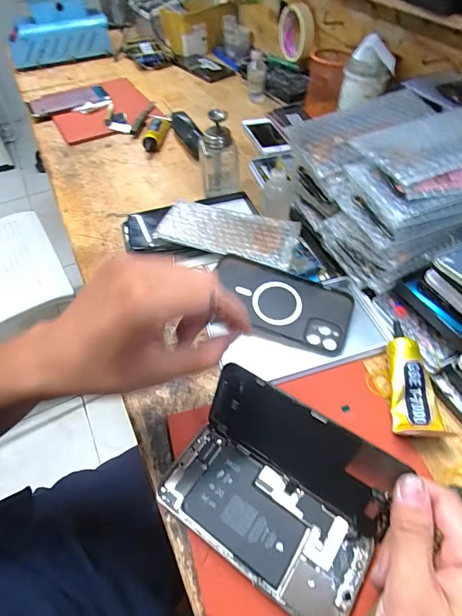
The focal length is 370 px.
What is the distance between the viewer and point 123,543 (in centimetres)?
41.6

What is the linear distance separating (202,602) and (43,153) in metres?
0.689

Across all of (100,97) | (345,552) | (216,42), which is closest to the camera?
(345,552)

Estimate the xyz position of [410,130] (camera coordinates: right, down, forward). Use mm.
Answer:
(182, -180, 372)

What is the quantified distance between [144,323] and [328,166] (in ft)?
0.964

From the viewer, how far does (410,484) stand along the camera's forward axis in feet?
0.759

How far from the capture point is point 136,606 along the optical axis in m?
0.385

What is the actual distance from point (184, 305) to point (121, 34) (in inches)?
40.78

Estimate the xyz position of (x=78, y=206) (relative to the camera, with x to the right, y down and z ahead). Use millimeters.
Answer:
(-229, -153, 551)

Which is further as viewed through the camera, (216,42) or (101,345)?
(216,42)

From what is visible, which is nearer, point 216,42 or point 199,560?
point 199,560

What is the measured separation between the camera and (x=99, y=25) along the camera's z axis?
833mm

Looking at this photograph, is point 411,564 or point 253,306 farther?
point 253,306

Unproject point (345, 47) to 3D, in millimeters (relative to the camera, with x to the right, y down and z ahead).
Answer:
(202, -460, 647)

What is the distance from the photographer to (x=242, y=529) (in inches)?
11.00

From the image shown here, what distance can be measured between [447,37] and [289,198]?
11.29 inches

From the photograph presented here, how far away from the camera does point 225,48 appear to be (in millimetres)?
869

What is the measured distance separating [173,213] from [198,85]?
473 mm

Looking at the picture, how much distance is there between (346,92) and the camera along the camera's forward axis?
59.5 centimetres

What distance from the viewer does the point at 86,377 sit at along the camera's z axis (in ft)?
0.719

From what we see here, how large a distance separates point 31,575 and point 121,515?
0.341 feet

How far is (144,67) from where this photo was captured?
0.867 m

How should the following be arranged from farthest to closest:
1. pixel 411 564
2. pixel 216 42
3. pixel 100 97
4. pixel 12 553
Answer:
pixel 216 42 > pixel 100 97 > pixel 12 553 > pixel 411 564
